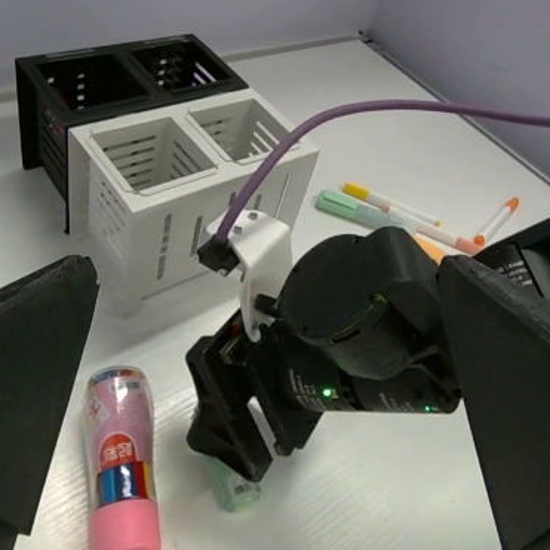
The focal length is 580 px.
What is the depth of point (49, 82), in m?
0.54
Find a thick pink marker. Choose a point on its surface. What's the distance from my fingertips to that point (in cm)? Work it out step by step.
Where the fingertips would meet: pixel (264, 265), depth ≈ 14.9 cm
Thick pink marker: pixel (120, 412), depth ≈ 39.6 cm
Forward = object depth - fingertip depth = 39.6 - 14.9 = 24.7 cm
Right of the fingertips ≈ -10.8 cm
Down from the fingertips ≈ 12.8 cm
Total distance = sqrt(forward^2 + right^2 + down^2) = sqrt(24.7^2 + (-10.8)^2 + 12.8^2) = 29.8 cm
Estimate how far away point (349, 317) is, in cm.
26.2
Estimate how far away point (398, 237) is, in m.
0.28
